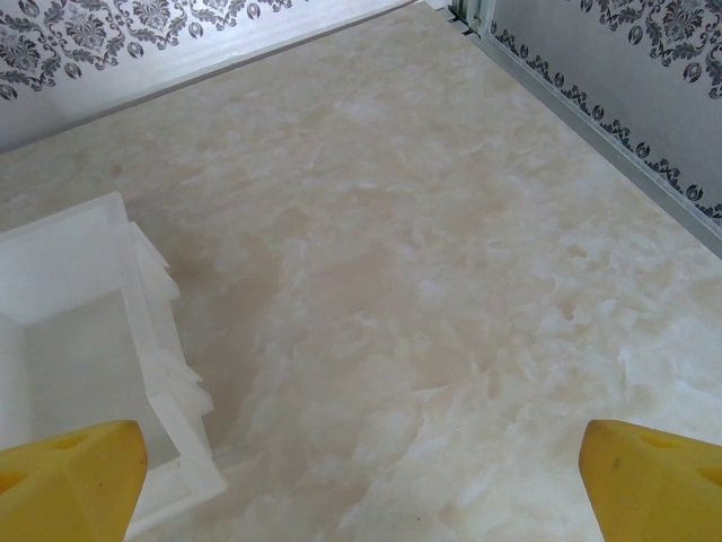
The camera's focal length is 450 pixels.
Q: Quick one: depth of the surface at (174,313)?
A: 0.315 m
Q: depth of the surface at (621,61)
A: 0.390 m
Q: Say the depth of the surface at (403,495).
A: 0.244 m
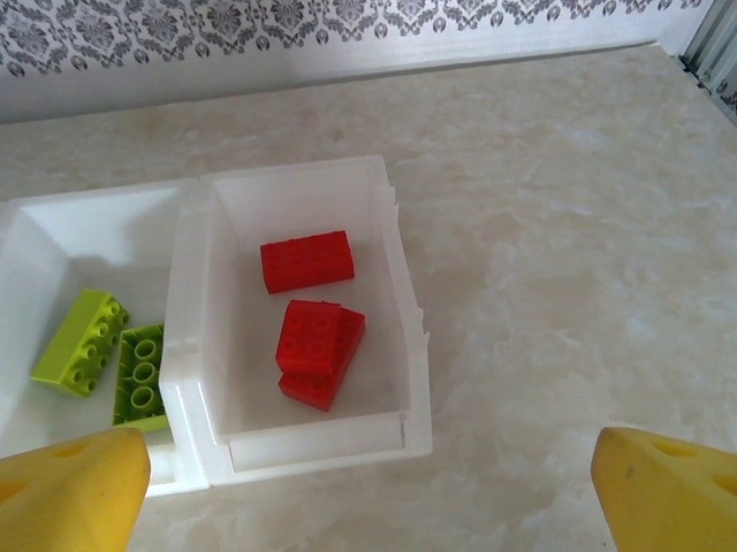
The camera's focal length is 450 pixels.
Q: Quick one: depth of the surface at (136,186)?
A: 0.289 m
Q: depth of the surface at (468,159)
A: 0.406 m
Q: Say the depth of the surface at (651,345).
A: 0.303 m
